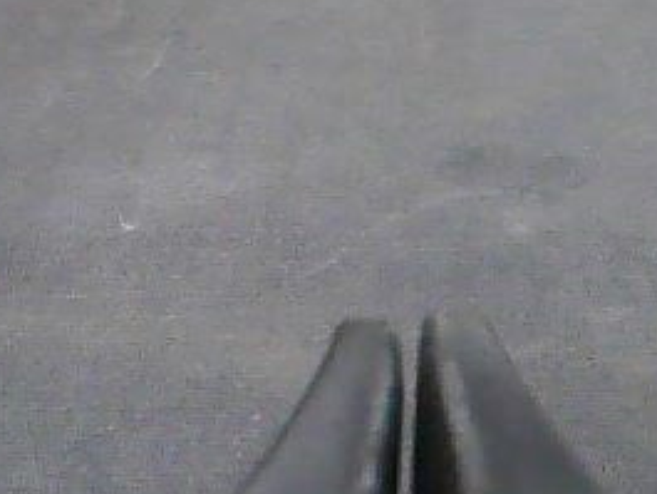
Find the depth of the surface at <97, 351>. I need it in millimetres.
about 431 millimetres
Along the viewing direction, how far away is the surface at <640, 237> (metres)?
about 0.487 metres
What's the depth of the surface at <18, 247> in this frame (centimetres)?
about 49.2 centimetres
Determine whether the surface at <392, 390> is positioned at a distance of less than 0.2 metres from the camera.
yes
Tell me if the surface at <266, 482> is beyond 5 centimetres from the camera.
yes
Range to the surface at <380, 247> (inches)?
about 19.1 inches
